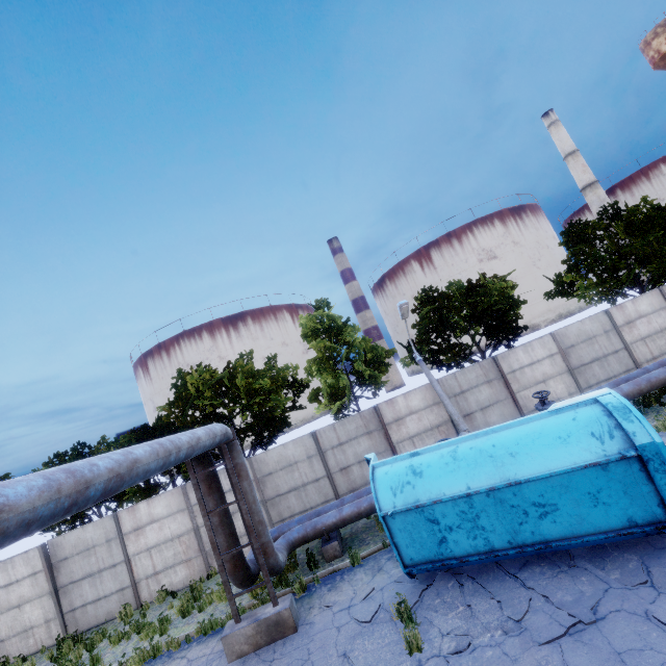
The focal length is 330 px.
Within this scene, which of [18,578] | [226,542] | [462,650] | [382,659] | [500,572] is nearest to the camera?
[462,650]

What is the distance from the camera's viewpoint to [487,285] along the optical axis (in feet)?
61.3

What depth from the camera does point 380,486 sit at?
8.10 metres

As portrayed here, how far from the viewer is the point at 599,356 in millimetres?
15016

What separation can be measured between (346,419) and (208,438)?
7.48m

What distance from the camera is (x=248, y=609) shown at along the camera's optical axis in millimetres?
9859

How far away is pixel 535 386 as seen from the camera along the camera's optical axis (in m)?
14.7

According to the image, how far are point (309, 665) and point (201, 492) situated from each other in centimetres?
444

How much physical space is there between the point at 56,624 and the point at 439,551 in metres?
15.6

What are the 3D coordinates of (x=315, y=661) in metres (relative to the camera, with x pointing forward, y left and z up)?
(6.91, 0.36, -6.81)

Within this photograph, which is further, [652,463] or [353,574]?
[353,574]

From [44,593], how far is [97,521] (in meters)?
3.03

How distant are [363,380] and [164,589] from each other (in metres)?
13.0

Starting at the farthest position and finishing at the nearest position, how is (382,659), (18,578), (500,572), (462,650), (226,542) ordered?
(18,578), (226,542), (500,572), (382,659), (462,650)

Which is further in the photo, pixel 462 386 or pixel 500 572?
pixel 462 386

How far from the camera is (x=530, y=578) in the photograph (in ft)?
22.0

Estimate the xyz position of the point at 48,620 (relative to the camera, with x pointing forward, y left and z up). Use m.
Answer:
(12.91, 11.03, -11.15)

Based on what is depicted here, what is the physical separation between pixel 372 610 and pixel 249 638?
307 centimetres

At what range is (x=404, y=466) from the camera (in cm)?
820

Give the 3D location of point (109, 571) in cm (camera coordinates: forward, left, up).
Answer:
(1328, 890, -953)

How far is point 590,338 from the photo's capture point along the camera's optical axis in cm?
1515

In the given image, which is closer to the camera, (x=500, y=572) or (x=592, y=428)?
(x=592, y=428)

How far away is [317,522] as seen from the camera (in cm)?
1095
